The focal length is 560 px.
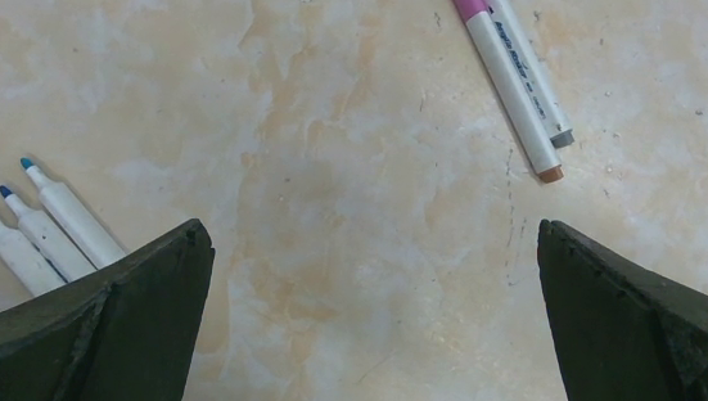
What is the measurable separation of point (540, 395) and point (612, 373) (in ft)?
0.61

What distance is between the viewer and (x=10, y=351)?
0.07 m

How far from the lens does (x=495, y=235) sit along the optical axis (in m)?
0.28

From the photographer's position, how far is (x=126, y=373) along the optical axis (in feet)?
0.34

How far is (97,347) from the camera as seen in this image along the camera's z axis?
9.2 centimetres

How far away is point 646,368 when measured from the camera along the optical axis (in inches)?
3.50

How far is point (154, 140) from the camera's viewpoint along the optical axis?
269mm

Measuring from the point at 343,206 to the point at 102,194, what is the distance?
0.374 ft

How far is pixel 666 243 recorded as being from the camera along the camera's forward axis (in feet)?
0.92

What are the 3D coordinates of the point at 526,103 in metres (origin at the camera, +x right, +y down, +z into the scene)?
(0.086, -0.049, 0.271)

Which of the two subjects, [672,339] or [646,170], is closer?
[672,339]

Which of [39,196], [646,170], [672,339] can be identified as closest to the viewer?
[672,339]

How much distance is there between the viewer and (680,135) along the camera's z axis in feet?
0.93

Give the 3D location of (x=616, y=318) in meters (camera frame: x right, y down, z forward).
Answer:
(0.048, 0.021, 0.100)

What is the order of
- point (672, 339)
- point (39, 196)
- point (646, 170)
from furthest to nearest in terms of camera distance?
point (646, 170) → point (39, 196) → point (672, 339)

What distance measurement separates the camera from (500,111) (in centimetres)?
28.0

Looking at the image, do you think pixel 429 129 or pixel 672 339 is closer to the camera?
pixel 672 339

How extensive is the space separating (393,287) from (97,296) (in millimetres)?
187

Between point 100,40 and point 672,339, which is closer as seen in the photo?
point 672,339

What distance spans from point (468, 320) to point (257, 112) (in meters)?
0.14

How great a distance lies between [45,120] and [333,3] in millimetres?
151

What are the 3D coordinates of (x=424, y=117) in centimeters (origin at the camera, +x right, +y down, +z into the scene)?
(3.6, -4.2, 27.8)

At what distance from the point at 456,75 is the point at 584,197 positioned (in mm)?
90
